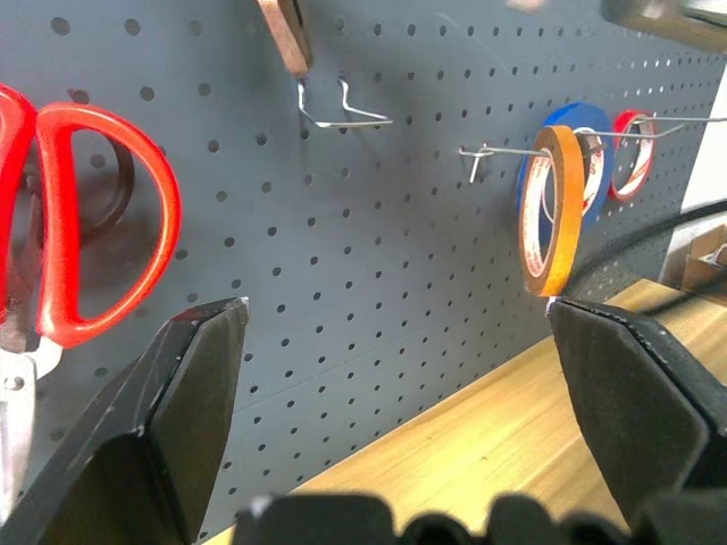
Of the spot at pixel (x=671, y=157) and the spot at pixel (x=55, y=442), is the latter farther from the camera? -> No.
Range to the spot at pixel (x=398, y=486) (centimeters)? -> 31.1
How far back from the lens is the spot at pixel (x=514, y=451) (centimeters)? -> 33.5
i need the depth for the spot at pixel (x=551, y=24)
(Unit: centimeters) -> 32.0
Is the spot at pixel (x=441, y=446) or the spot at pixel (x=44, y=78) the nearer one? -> spot at pixel (x=44, y=78)
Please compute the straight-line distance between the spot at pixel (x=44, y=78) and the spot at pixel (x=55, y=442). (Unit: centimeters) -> 16.4
